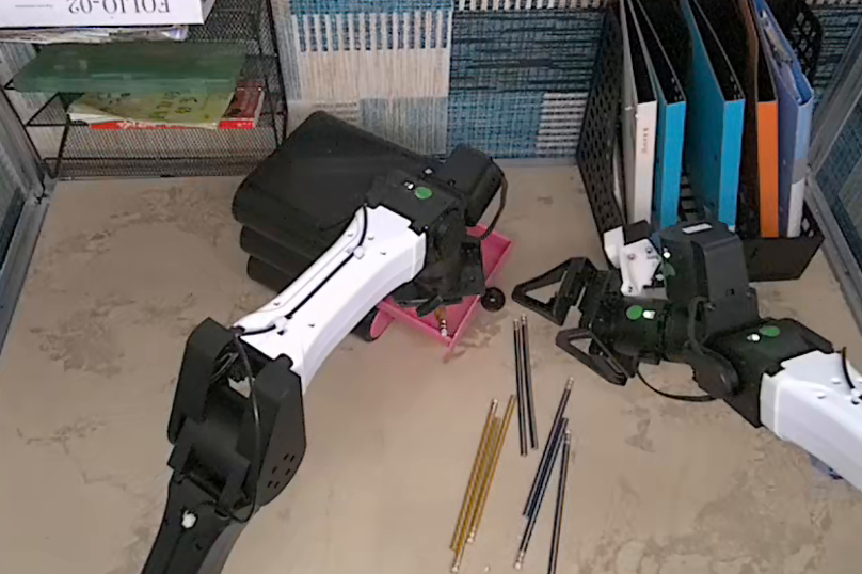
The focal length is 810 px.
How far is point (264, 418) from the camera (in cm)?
57.2
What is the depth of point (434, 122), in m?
1.223
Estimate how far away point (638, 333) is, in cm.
73.4
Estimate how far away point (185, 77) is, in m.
0.952
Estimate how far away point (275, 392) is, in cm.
56.6
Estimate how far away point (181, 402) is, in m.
0.614
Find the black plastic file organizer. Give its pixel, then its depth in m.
(688, 113), 0.872 m
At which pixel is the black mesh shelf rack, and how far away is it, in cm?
(205, 100), 103.8 cm
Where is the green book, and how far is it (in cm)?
(209, 69), 101.7 cm
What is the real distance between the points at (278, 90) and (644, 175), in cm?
51.6
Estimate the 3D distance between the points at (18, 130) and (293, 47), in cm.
37.0
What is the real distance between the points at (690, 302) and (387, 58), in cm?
61.4
